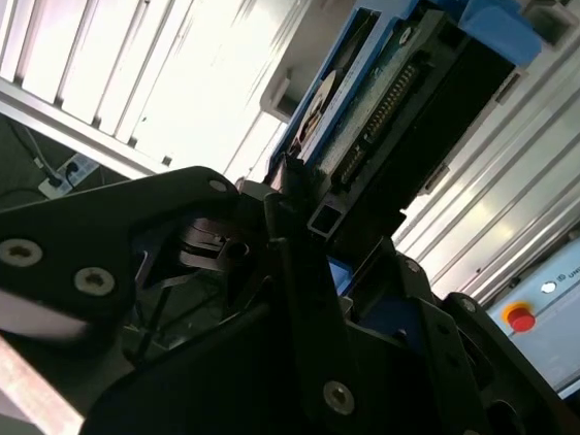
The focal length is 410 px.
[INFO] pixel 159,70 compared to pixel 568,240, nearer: Pixel 159,70.
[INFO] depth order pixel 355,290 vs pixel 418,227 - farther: Pixel 418,227.
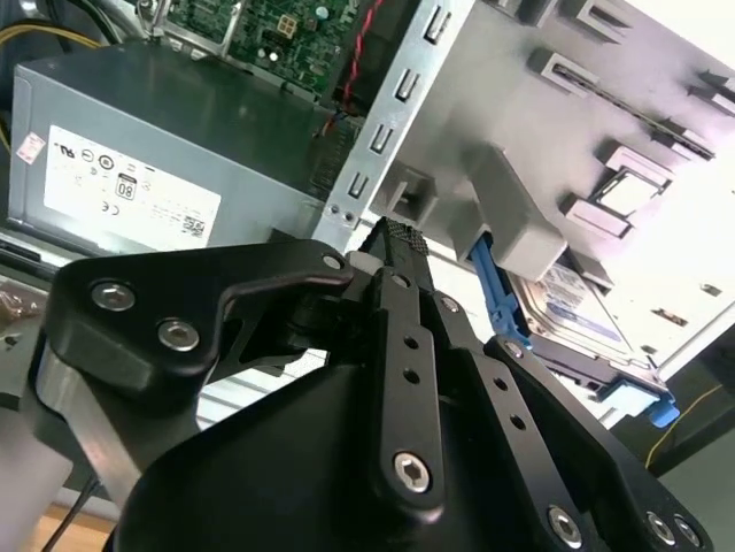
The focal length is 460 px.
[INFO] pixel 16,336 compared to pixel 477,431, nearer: Pixel 477,431.
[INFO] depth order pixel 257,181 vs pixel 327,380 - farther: Pixel 257,181.
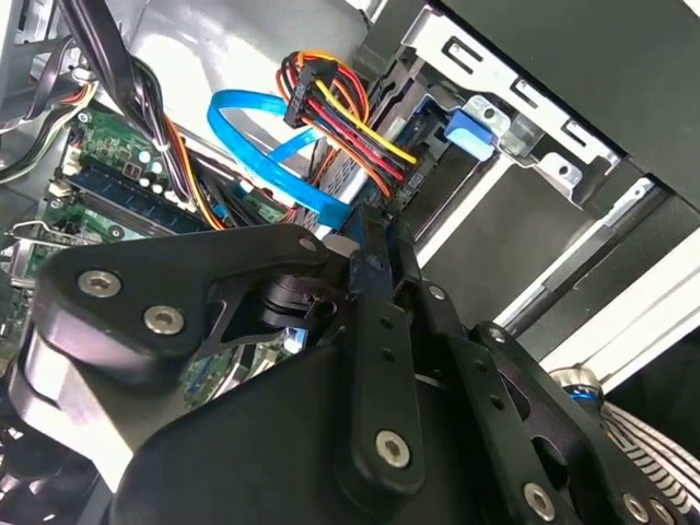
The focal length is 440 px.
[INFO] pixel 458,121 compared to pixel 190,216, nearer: Pixel 458,121.
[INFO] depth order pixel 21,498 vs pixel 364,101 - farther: Pixel 21,498.
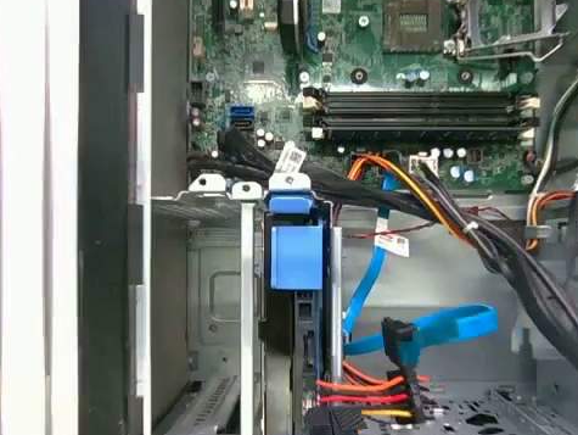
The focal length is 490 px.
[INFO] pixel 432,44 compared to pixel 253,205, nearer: Pixel 253,205.
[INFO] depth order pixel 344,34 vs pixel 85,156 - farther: Pixel 344,34.
